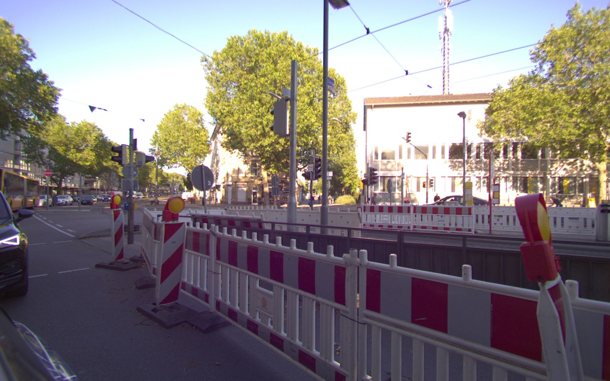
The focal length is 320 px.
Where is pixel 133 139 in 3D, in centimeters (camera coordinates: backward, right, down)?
(-941, -507, -146)

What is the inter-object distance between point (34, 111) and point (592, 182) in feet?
200

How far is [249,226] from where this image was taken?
5.60 meters

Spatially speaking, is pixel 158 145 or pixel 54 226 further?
pixel 158 145

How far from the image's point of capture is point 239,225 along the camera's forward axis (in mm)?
5779

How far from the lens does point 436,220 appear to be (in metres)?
13.4

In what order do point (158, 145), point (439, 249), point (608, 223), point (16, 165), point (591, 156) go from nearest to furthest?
point (439, 249)
point (608, 223)
point (591, 156)
point (158, 145)
point (16, 165)

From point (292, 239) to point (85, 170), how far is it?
228 ft

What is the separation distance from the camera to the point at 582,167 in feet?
115

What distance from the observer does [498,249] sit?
9299mm

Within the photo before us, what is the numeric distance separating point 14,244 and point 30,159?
250ft

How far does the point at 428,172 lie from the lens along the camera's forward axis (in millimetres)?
37442

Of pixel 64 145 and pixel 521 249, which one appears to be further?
pixel 64 145

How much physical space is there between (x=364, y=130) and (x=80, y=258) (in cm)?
4897

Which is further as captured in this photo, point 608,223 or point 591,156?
point 591,156

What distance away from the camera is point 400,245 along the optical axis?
985cm

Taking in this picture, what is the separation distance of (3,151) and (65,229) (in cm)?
6354

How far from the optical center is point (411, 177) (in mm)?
35849

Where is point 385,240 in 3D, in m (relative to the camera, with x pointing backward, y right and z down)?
(-11.24, 2.78, 1.67)

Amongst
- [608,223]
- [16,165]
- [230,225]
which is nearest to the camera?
[230,225]

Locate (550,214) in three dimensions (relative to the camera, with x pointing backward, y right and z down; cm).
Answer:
(-1139, 853, 81)

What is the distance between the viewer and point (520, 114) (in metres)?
26.9

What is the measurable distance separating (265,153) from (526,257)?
32597 millimetres
